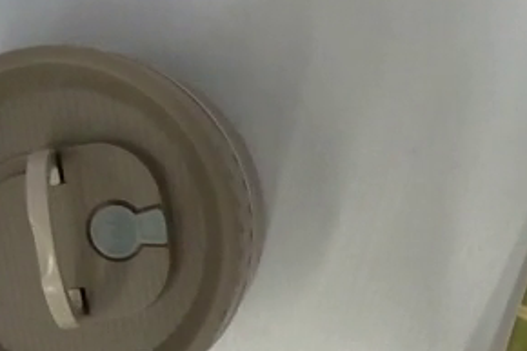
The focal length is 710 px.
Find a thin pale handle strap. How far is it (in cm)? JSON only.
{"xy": [44, 175], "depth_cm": 20.9}
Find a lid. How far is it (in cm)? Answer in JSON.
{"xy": [77, 220], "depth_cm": 21.6}
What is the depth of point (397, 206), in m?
0.261
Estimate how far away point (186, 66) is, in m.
0.263
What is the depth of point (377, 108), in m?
0.255
